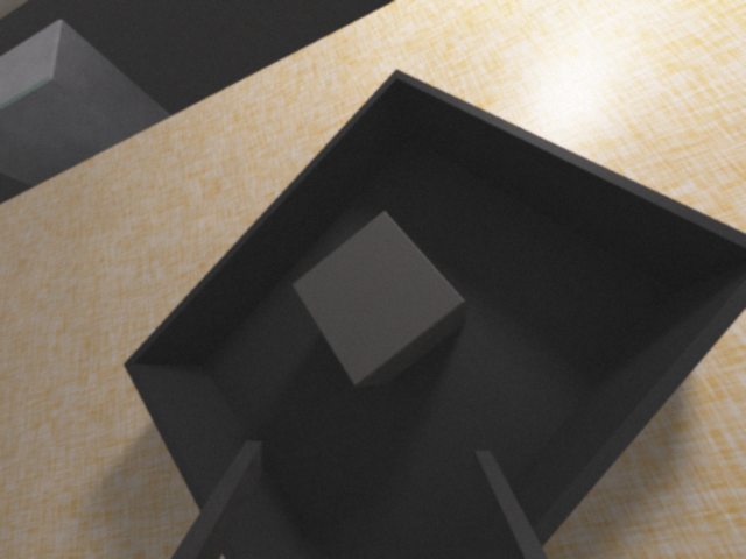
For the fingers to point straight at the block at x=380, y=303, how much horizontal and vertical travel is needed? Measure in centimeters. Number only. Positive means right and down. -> [0.5, -4.0]
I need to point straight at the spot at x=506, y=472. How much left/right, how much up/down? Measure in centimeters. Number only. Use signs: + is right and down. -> [7.0, 5.0]
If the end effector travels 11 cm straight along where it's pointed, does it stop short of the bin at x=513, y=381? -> No
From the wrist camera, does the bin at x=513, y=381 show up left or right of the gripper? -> right
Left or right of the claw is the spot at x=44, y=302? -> left
